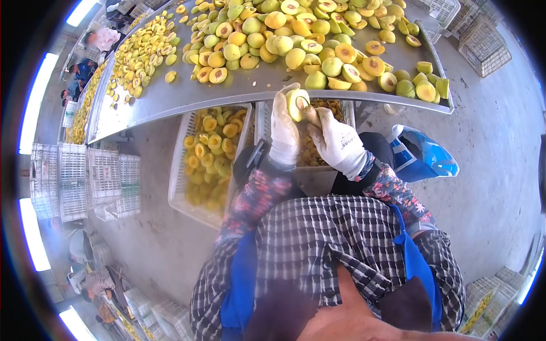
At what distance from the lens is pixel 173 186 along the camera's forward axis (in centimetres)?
70.2

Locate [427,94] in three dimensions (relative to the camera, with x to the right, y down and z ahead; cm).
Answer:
(36.8, -21.1, 31.3)

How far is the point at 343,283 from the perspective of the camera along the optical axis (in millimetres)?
184

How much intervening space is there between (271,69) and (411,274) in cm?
56.7

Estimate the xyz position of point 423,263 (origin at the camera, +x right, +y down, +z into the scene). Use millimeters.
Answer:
(187, 123, 164)

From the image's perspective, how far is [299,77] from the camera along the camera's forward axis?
431 millimetres

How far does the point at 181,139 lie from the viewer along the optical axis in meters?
0.675

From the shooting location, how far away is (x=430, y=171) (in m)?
0.468

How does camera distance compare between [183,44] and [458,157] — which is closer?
[183,44]

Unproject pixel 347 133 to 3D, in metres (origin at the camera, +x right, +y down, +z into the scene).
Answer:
(0.108, -0.073, 0.299)

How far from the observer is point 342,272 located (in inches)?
7.66

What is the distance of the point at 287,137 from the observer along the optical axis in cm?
29.7

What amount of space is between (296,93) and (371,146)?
0.293 metres

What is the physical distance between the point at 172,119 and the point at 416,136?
1.520m

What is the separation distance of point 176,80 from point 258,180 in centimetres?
58.9

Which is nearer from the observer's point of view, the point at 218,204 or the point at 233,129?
the point at 233,129

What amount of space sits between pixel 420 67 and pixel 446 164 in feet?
1.312

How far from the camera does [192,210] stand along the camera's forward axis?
70.5cm

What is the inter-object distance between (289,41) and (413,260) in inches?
20.83

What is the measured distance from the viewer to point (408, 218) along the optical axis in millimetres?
293
